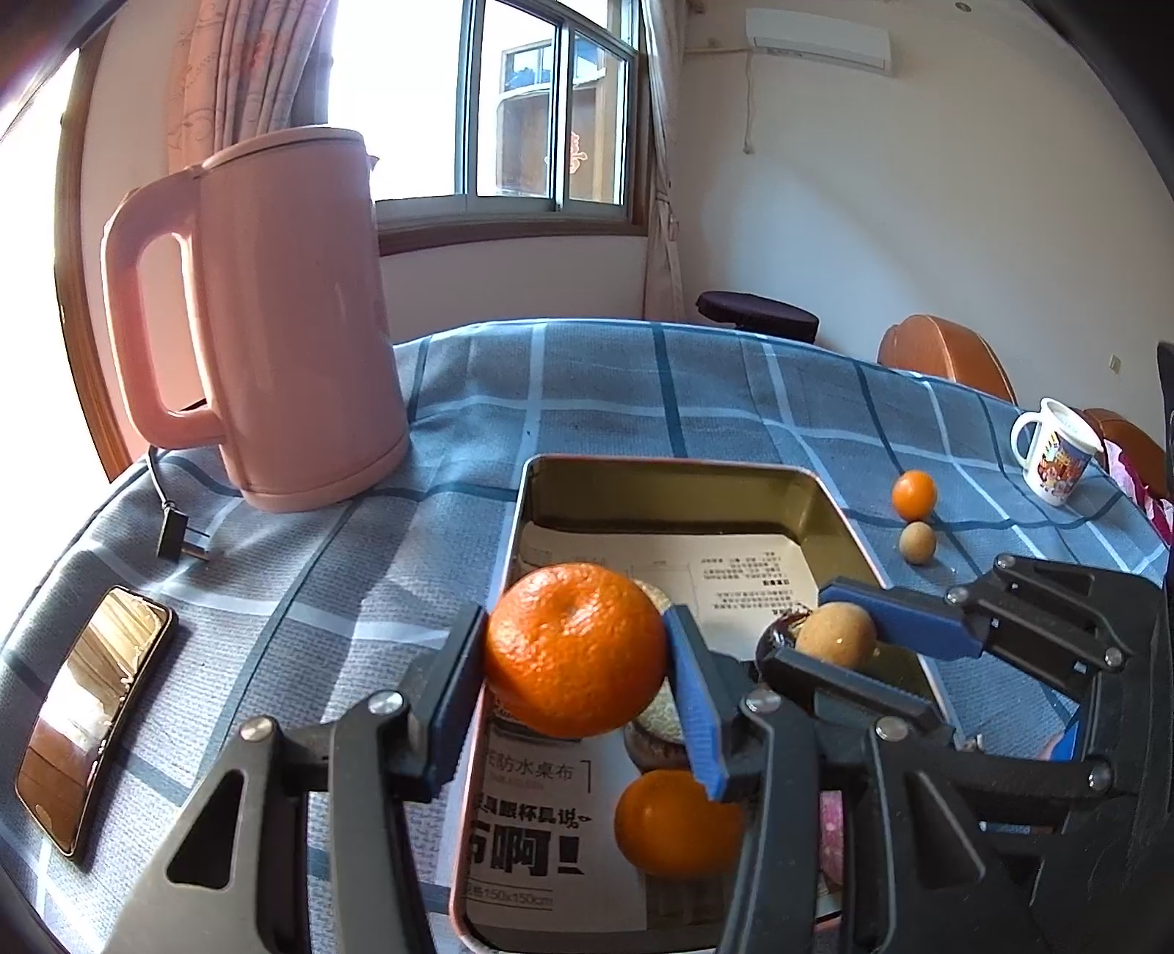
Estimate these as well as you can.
Prompt: How far is the orange located at x=577, y=643 to the metal tin located at x=580, y=494?
a) 19.7 centimeters
b) 8.8 centimeters
c) 13.2 centimeters
Response: c)

Prompt: width of the orange located at x=577, y=643?
a) 2.3 centimeters
b) 4.3 centimeters
c) 1.2 centimeters
d) 0.6 centimeters
Response: b)

Prompt: Which is further off, the metal tin located at x=580, y=494 or the orange located at x=577, y=643?
a) the orange
b) the metal tin
Response: b)

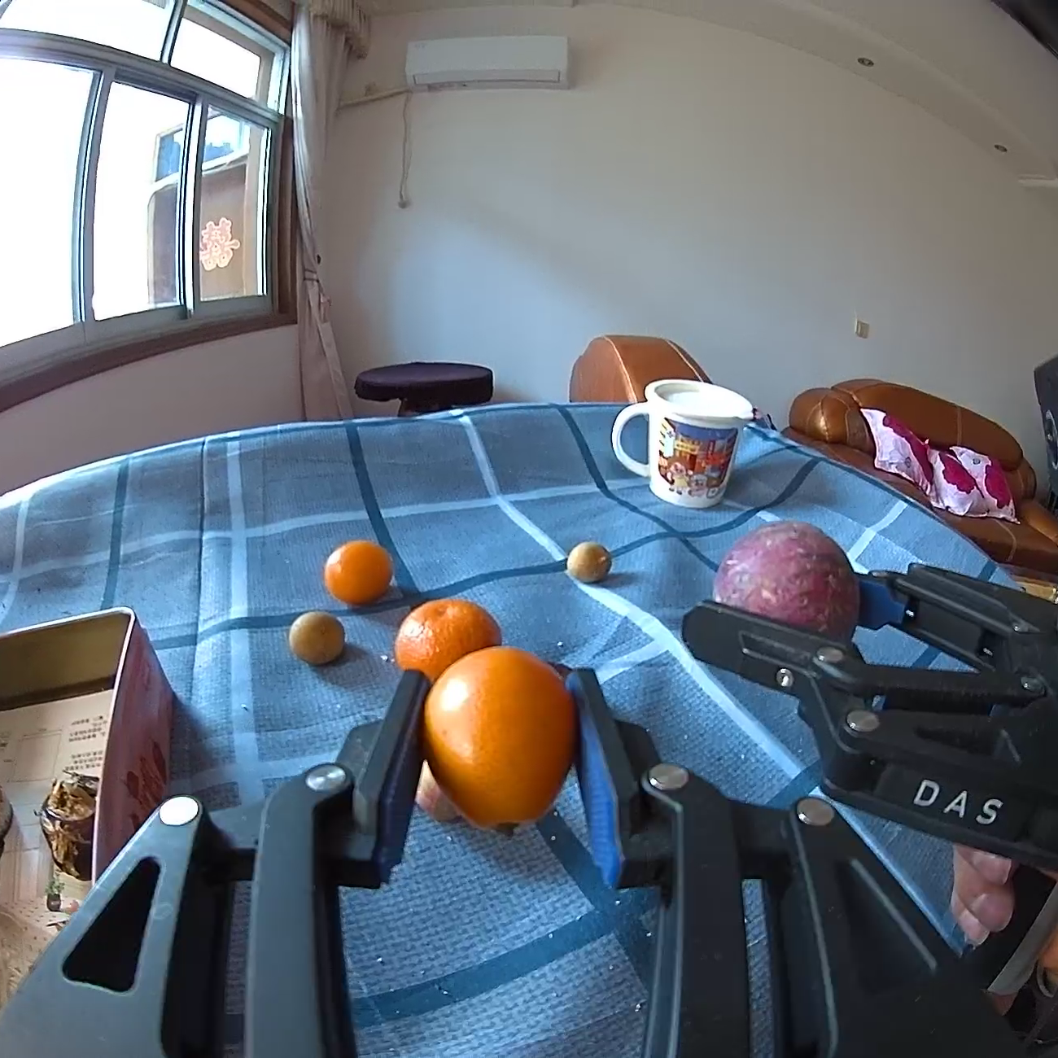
Prompt: How far is the small orange located at x=500, y=714 to the cartoon mug located at x=695, y=420?
a) 35.0 centimeters
b) 14.9 centimeters
c) 22.9 centimeters
Response: a)

Prompt: width of the small orange located at x=500, y=714?
a) 3.1 centimeters
b) 1.5 centimeters
Response: a)

Prompt: Which is further off, the cartoon mug located at x=695, y=420 or the small orange located at x=500, y=714?
a) the small orange
b) the cartoon mug
Response: b)

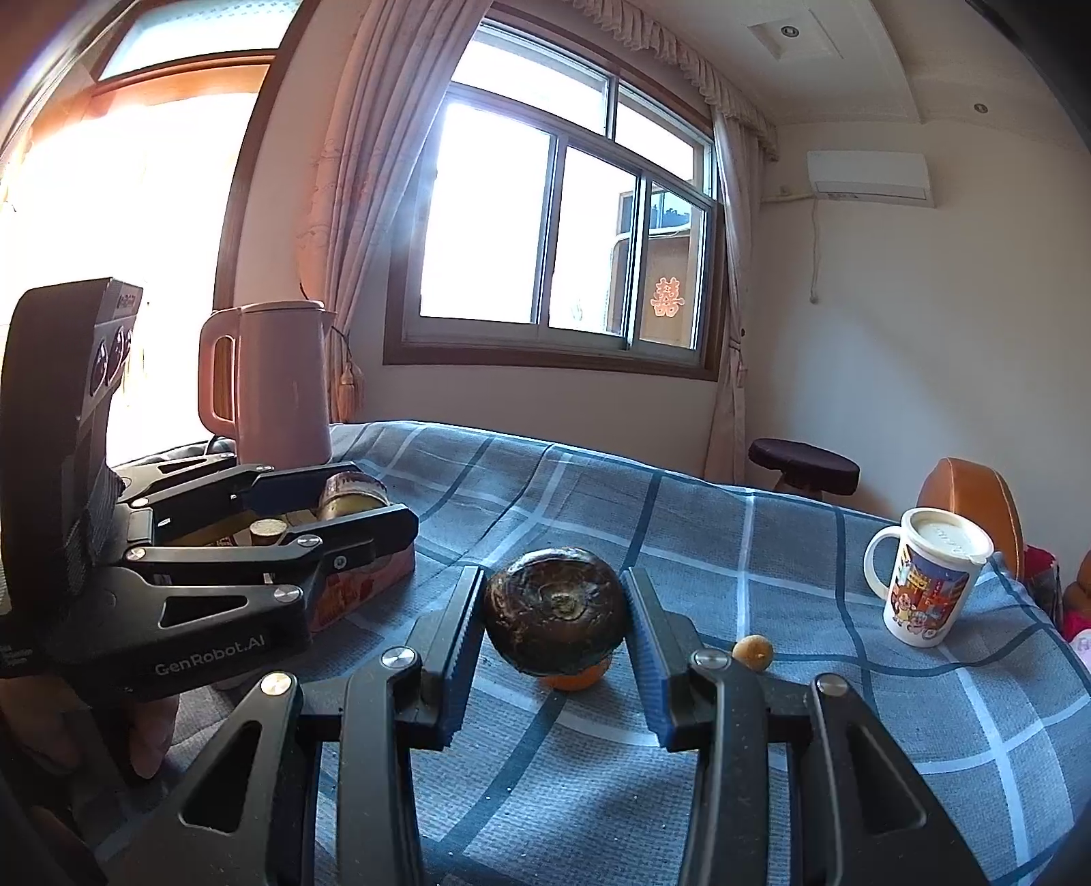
Prompt: How far is the small fruit located at x=751, y=650 to the dark brown fruit located at x=554, y=607?
a) 12.1 centimeters
b) 19.6 centimeters
Response: b)

Prompt: width of the dark brown fruit located at x=554, y=607?
a) 0.9 centimeters
b) 2.3 centimeters
c) 3.6 centimeters
d) 1.4 centimeters
Response: c)

Prompt: Which is further off, the dark brown fruit located at x=554, y=607 or the small fruit located at x=751, y=650?
a) the dark brown fruit
b) the small fruit
Response: b)

